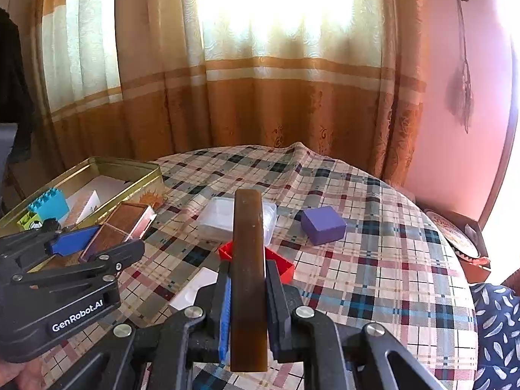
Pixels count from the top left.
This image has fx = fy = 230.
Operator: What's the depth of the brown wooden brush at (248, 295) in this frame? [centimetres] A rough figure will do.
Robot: 10 centimetres
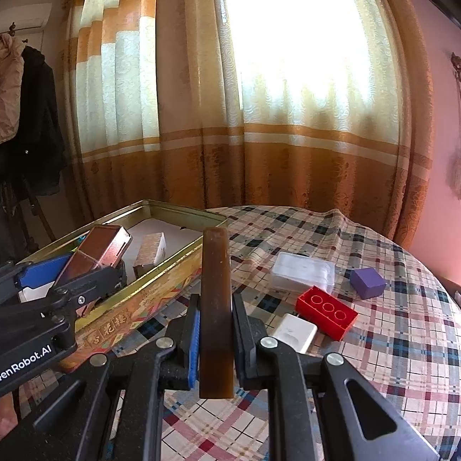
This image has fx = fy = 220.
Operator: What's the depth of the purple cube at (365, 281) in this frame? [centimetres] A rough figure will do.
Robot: 22 centimetres
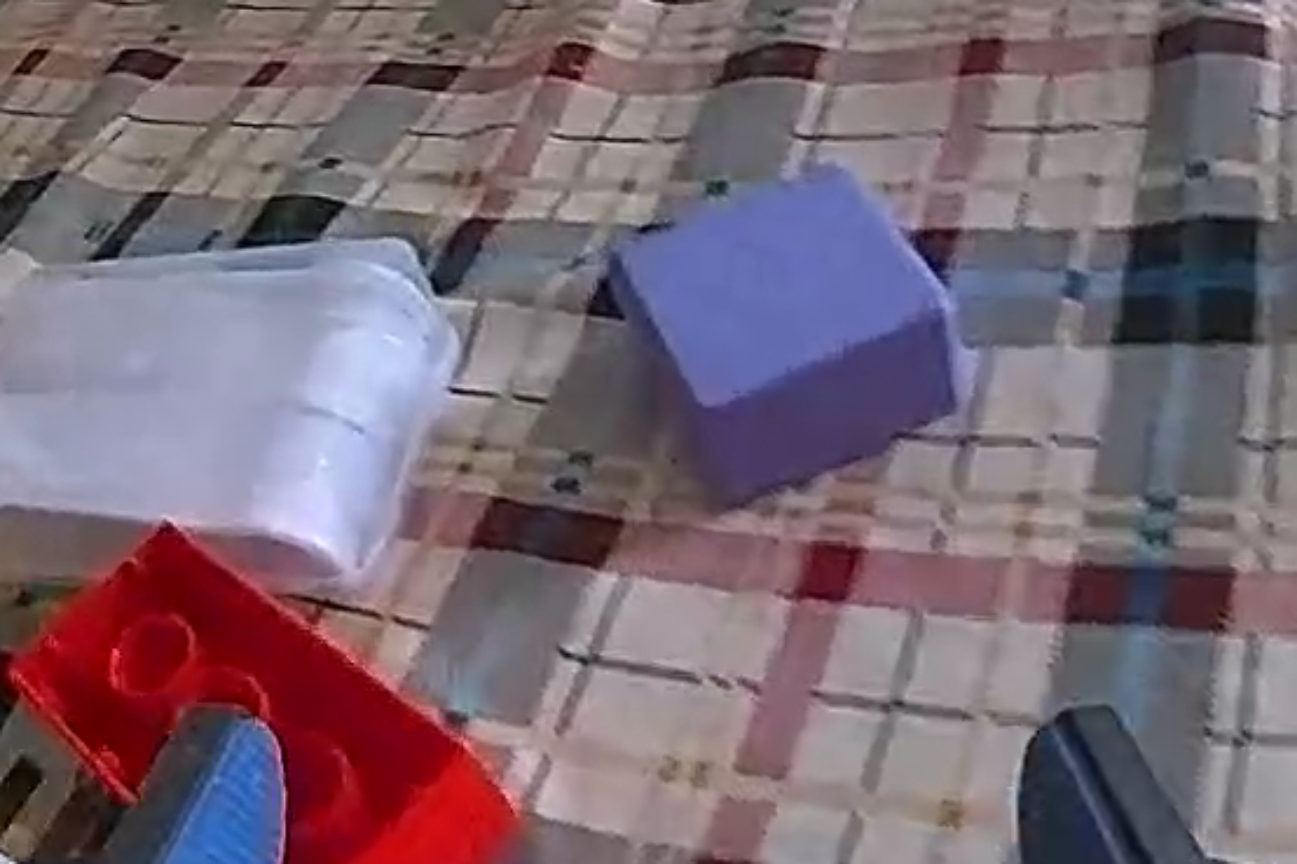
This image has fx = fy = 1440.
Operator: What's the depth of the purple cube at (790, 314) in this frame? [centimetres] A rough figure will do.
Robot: 19 centimetres
